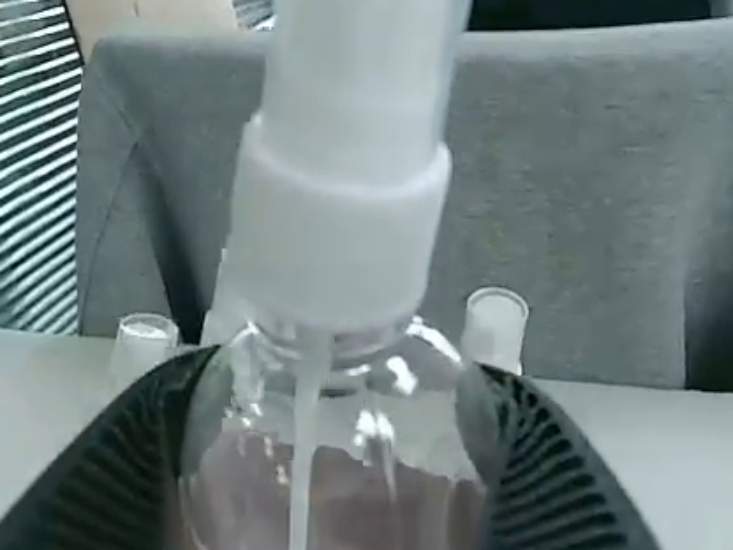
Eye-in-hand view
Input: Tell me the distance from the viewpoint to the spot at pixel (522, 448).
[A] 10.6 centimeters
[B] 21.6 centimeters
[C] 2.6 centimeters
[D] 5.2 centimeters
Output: [A] 10.6 centimeters
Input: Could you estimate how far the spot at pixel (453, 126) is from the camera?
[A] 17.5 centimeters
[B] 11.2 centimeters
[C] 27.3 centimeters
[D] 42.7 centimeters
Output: [D] 42.7 centimeters
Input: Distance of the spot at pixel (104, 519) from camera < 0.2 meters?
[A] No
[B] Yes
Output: [B] Yes
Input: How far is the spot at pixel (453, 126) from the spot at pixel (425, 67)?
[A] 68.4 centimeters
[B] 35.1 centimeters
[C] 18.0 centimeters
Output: [B] 35.1 centimeters
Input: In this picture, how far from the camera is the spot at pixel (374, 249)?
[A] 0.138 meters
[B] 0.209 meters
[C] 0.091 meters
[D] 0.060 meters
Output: [C] 0.091 meters
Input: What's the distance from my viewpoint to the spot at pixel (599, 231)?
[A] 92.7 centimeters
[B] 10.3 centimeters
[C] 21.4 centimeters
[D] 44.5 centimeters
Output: [D] 44.5 centimeters
